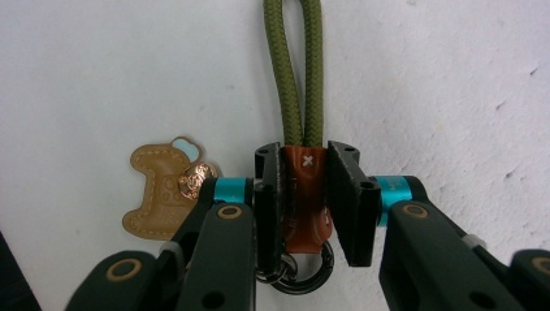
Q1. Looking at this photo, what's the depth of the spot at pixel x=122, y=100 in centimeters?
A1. 11.3 cm.

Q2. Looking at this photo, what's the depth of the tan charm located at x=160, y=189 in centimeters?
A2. 11.4 cm.

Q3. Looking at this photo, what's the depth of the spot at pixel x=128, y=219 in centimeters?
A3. 11.4 cm.

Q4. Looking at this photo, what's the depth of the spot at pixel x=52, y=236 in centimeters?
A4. 11.4 cm.

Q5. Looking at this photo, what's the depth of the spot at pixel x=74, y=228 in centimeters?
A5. 11.4 cm.

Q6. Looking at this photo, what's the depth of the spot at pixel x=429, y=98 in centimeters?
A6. 11.4 cm.

